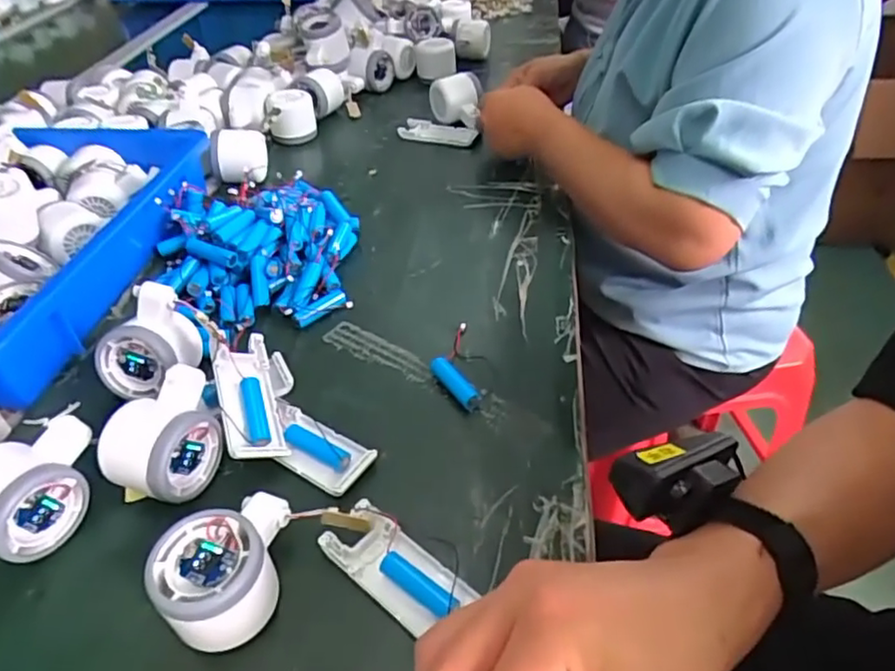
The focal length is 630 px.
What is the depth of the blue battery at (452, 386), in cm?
46.7
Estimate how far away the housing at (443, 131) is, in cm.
79.5
